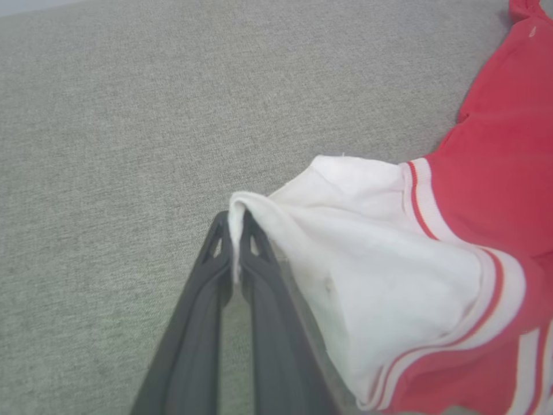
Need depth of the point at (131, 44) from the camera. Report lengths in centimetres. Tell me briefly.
The z-distance from the camera to the point at (131, 44) is 23 centimetres.
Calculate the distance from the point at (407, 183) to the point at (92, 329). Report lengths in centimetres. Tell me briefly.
A string stretched from the point at (407, 183) to the point at (92, 329) would measure 18 centimetres.
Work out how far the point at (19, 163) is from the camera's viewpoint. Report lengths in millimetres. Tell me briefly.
The depth of the point at (19, 163) is 161 millimetres.
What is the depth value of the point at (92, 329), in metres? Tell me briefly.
The depth of the point at (92, 329) is 0.13 metres.
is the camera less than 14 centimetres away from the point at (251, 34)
No.
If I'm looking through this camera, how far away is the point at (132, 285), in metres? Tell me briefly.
The point at (132, 285) lies at roughly 0.14 metres from the camera.
